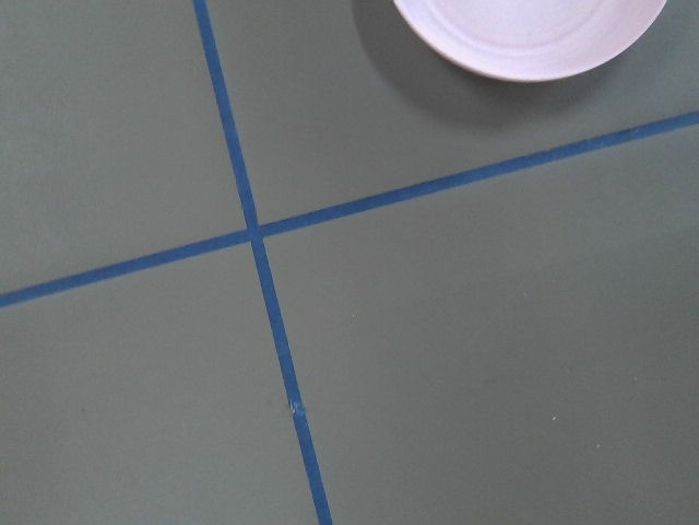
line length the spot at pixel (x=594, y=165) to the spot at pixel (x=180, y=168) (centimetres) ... 32.2
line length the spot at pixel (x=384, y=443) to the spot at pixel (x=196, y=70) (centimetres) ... 32.4
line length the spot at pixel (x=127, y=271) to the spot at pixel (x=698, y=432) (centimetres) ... 45.5
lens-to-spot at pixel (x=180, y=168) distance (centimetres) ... 39.6
